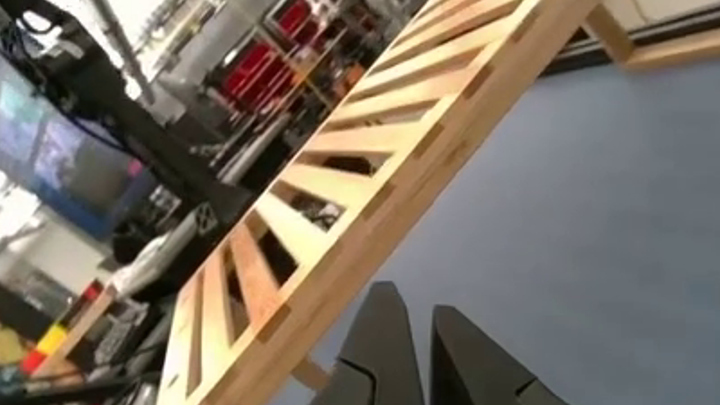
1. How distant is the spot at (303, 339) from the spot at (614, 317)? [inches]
Around 6.8 in.
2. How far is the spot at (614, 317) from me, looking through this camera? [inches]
About 11.1 in.
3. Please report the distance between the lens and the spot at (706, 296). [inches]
9.8 in.
